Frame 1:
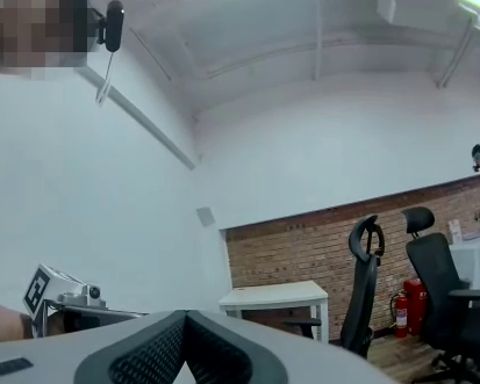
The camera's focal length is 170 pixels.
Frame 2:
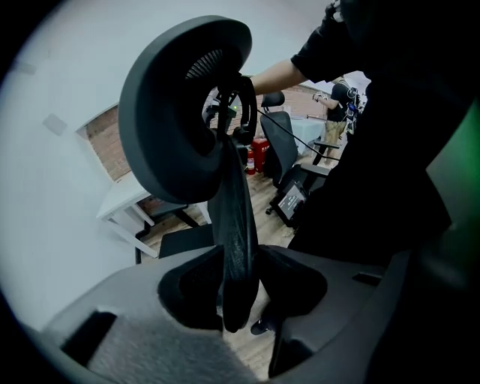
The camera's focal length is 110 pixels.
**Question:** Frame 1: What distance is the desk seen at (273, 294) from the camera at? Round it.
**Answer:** 1.3 metres

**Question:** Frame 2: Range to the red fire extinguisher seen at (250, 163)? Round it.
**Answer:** 1.8 metres

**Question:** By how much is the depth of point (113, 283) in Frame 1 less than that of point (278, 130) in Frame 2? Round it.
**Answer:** 0.2 metres

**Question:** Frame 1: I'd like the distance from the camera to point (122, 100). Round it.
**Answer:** 1.0 metres

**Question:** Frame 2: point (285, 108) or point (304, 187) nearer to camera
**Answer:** point (304, 187)

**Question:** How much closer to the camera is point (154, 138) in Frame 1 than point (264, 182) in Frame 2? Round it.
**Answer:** 0.4 metres

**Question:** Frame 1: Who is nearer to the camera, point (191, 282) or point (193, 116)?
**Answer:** point (191, 282)

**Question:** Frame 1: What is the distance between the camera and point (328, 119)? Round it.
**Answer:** 2.1 metres

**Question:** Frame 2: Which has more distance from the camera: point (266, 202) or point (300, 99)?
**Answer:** point (300, 99)

